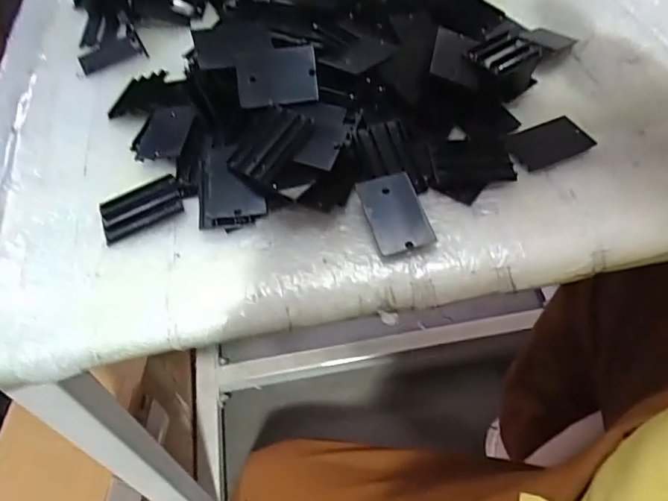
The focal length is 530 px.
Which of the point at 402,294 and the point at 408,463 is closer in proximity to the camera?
the point at 402,294

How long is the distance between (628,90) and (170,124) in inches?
13.76

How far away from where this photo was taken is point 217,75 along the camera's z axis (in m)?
0.371

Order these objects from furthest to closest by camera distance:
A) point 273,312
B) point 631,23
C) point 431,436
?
point 431,436 → point 631,23 → point 273,312

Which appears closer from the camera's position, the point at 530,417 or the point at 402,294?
the point at 402,294

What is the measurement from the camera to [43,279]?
33.5 cm

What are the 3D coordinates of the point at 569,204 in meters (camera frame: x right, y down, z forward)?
(0.154, -0.030, 0.346)

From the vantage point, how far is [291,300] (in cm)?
31.7

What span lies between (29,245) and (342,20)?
0.274 m

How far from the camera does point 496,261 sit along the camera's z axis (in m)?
0.323

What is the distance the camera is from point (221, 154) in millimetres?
354

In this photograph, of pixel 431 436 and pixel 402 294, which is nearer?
pixel 402 294

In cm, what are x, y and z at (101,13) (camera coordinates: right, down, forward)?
(-22.7, -23.1, 51.6)

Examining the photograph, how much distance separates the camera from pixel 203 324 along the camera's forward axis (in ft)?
1.032

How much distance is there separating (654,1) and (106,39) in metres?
0.498

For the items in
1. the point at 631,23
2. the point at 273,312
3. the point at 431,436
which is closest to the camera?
the point at 273,312

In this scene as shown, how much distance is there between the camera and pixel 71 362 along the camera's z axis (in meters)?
0.306

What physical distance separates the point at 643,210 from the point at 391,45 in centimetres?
20.3

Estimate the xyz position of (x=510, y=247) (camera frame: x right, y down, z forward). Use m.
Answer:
(0.109, -0.002, 0.329)

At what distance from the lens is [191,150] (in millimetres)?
367

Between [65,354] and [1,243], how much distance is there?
0.107 m

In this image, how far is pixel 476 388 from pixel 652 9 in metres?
0.757

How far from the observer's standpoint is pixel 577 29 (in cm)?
46.1
